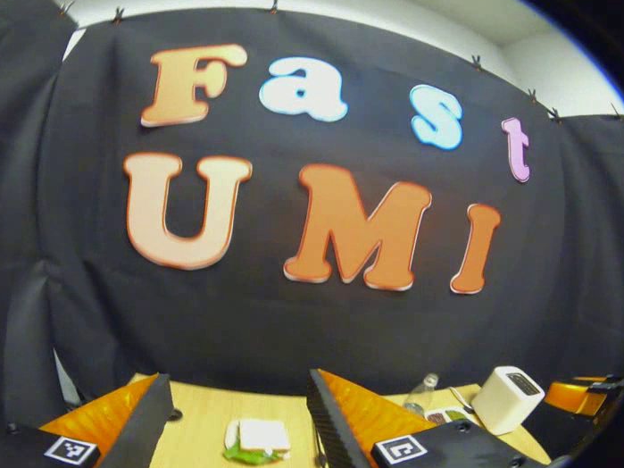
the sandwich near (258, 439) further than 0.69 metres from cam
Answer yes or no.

no

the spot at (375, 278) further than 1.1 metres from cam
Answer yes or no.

no

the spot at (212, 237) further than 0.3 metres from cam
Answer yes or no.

yes

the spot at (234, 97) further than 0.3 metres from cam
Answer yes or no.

yes

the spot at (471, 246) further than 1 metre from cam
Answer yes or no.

no

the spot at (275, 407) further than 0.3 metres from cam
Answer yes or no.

yes

